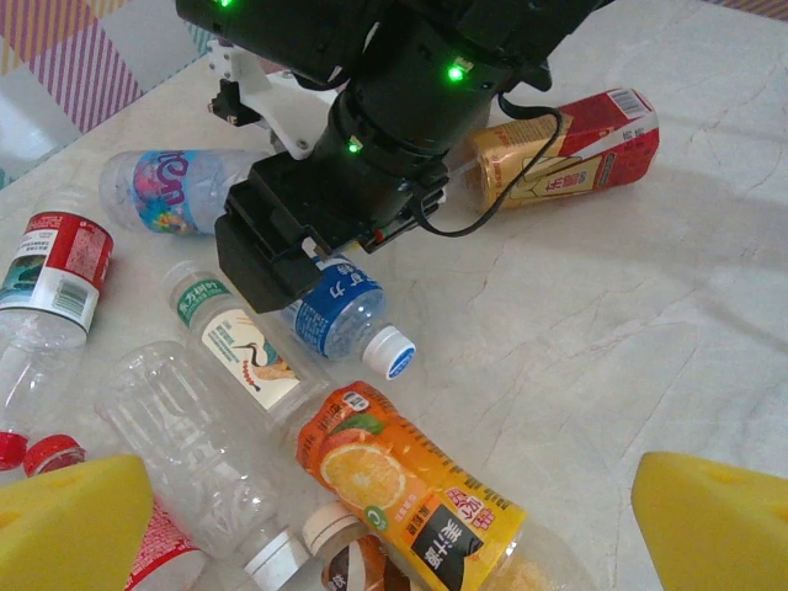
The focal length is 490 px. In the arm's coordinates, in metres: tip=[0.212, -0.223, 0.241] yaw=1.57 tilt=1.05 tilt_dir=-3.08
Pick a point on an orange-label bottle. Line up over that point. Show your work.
Orange-label bottle: at (418, 482)
Going straight down, the gripper lands at: (428, 564)
Offset right in the picture ≈ -0.004 m
Offset up in the picture ≈ 0.037 m
Picture right, in the arm's axes = (cos(yaw), sin(yaw)) = (cos(1.57), sin(1.57)) = (0.001, 1.000)
Picture up, in the arm's axes = (-sin(yaw), cos(yaw)) = (-1.000, 0.001)
Move = offset right * picture right + offset up * picture up = -0.004 * (0.001, 1.000) + 0.037 * (-1.000, 0.001) = (-0.037, -0.004) m
Target = tip + move = (0.212, -0.223) + (-0.037, -0.004) = (0.175, -0.227) m
Length of the move = sqrt((-0.037)^2 + (-0.004)^2) = 0.037 m
Lined up before the move (within 0.02 m)? 0.037 >= 0.02, so no
